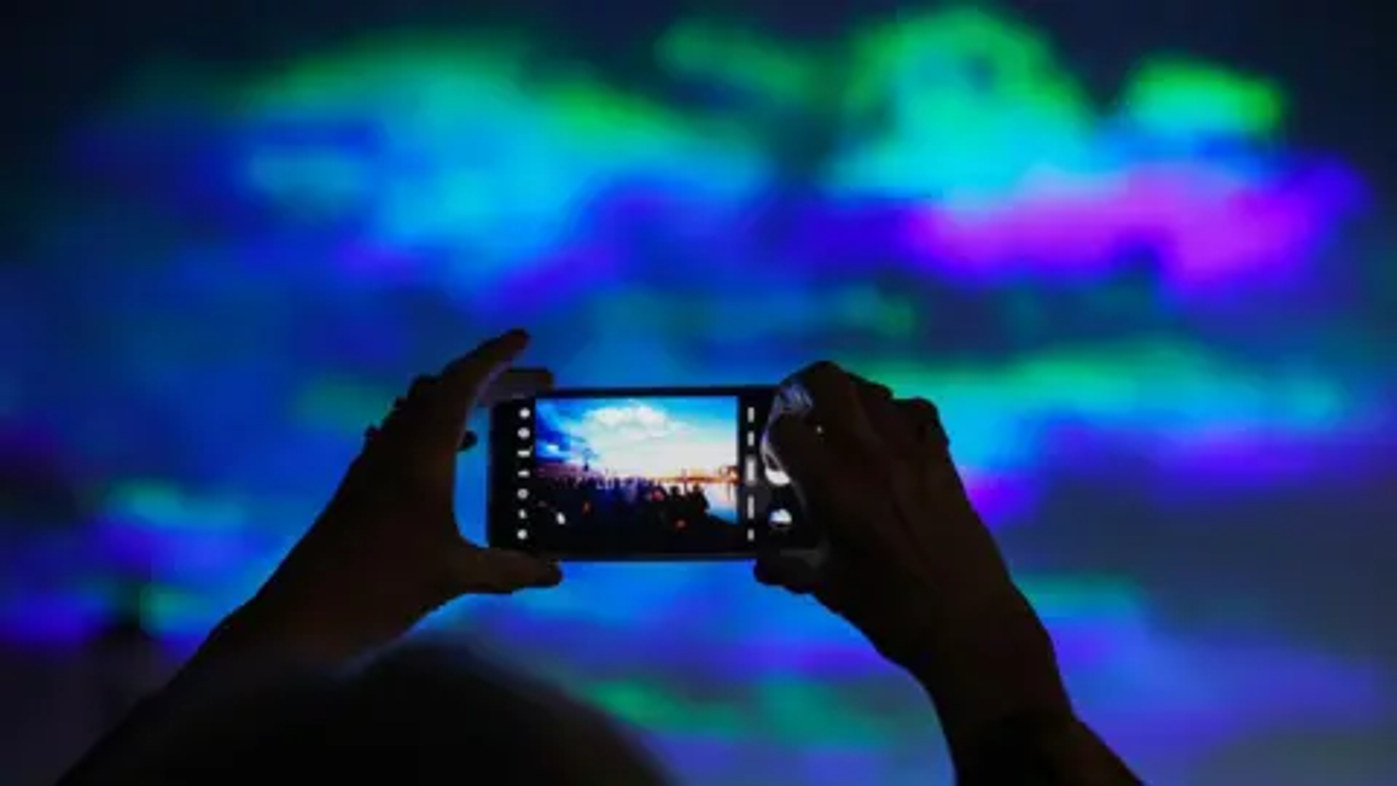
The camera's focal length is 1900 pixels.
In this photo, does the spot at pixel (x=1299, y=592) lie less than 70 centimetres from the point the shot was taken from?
No.

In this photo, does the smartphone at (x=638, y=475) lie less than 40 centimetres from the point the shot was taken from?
No.

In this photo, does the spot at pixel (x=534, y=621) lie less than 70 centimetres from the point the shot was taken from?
No.

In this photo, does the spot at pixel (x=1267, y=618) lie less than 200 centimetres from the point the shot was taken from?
Yes.

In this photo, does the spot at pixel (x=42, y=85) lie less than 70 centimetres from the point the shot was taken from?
No.

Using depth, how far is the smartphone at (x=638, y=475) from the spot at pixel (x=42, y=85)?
About 46.4 centimetres, straight-line.

